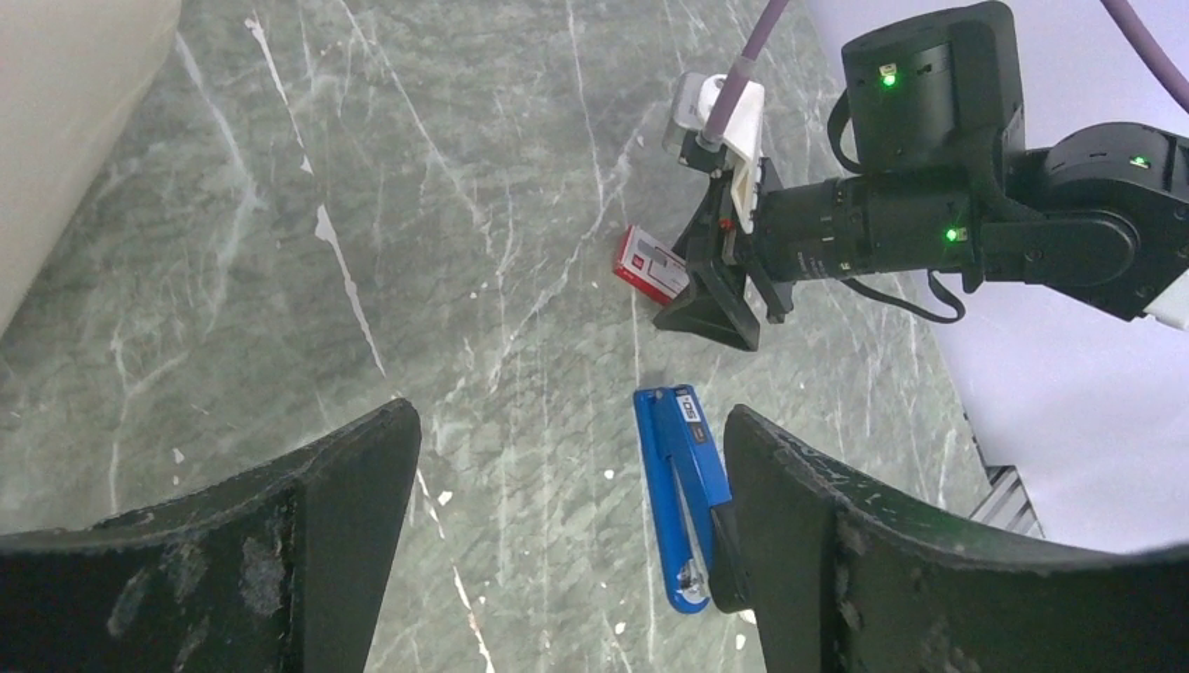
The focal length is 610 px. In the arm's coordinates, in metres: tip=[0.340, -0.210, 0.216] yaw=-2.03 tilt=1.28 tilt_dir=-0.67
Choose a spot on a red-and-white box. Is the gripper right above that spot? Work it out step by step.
Red-and-white box: pixel (649, 267)
Where the gripper would land: (360, 478)
Offset right in the picture ≈ 0.185 m
Offset up in the picture ≈ 0.165 m
Picture right, in the arm's axes = (cos(yaw), sin(yaw)) = (cos(-2.03), sin(-2.03)) = (-0.443, -0.896)
Picture up, in the arm's axes = (-sin(yaw), cos(yaw)) = (0.896, -0.443)
Move = offset right * picture right + offset up * picture up = 0.185 * (-0.443, -0.896) + 0.165 * (0.896, -0.443) = (0.066, -0.239) m
New position = tip + move = (0.340, -0.210) + (0.066, -0.239) = (0.406, -0.449) m
Distance to move = sqrt(0.066^2 + (-0.239)^2) = 0.248 m
Lined up (within 0.02 m)? 0.248 >= 0.02, so no
